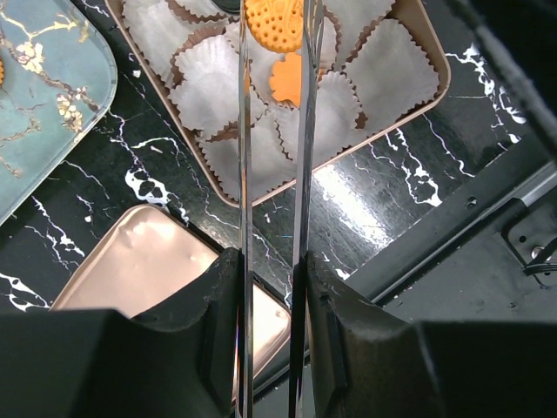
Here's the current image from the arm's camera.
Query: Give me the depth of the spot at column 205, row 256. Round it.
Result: Approximately 31 cm.
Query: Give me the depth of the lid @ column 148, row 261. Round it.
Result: Approximately 31 cm.
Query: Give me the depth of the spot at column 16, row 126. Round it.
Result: Approximately 29 cm.
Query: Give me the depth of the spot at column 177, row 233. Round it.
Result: Approximately 31 cm.
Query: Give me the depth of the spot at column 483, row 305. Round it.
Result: Approximately 31 cm.
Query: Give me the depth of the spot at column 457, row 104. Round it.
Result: Approximately 29 cm.
